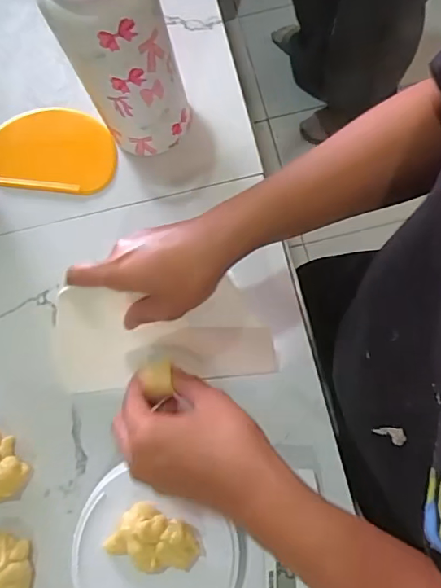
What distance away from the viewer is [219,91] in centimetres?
54.8

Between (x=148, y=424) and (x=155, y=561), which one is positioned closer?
(x=148, y=424)

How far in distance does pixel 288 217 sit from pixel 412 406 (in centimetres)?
14.9

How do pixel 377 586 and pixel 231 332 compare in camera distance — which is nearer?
pixel 377 586

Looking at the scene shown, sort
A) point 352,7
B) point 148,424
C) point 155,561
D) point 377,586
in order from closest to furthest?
point 377,586 < point 148,424 < point 155,561 < point 352,7

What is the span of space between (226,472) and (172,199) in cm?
28.9

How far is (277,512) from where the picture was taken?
31.7 centimetres

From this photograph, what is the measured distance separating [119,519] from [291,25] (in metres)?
1.518

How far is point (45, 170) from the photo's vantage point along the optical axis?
532 mm

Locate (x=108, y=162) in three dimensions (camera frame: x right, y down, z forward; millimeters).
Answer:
(-118, -139, 529)

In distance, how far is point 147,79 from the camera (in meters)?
0.422

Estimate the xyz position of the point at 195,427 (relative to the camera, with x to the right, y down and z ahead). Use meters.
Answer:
(-0.016, 0.085, 0.339)

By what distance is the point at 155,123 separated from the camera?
483 millimetres

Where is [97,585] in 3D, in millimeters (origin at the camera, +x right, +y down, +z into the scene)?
(-92, 216, 410)

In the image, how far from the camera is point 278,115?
1482 millimetres

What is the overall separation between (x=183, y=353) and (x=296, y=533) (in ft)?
0.594

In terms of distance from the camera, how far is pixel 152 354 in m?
0.450

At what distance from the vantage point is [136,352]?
0.447 meters

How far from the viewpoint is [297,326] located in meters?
0.473

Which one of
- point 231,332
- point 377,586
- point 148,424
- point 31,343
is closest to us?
point 377,586

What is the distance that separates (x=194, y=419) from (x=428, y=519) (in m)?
0.153

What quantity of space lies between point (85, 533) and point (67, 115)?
414mm

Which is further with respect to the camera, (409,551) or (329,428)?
(329,428)
